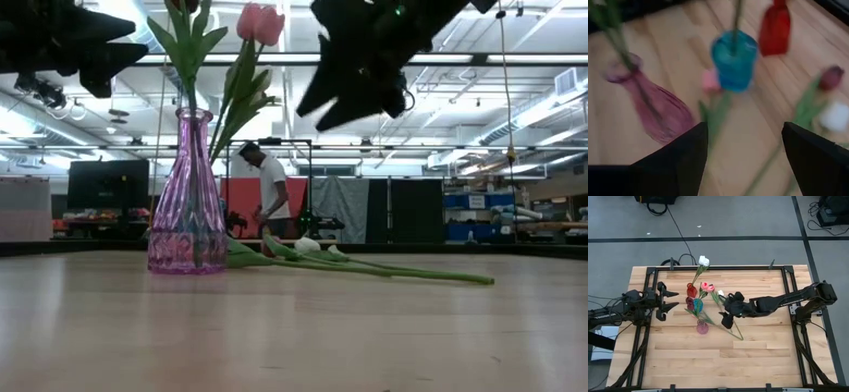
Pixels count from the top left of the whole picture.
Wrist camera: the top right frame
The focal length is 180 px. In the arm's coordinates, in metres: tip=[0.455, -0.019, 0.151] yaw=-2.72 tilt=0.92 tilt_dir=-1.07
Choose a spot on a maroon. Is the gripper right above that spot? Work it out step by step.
Maroon: pixel (831, 77)
Where the gripper would land: (750, 171)
Gap right in the picture ≈ 0.134 m
Gap up in the picture ≈ 0.133 m
Picture right, in the arm's axes = (cos(yaw), sin(yaw)) = (cos(-2.72), sin(-2.72)) = (-0.912, -0.409)
Picture up, in the arm's axes = (-sin(yaw), cos(yaw)) = (0.409, -0.912)
Move = gap right × picture right + gap up × picture up = 0.134 × (-0.912, -0.409) + 0.133 × (0.409, -0.912) = (-0.068, -0.176) m
Goal = tip + move = (0.455, -0.019) + (-0.068, -0.176) = (0.387, -0.195) m
Length of the move = √((-0.068)² + (-0.176)²) = 0.189 m
Lined up (within 0.02 m)? 0.189 ≥ 0.02, so no
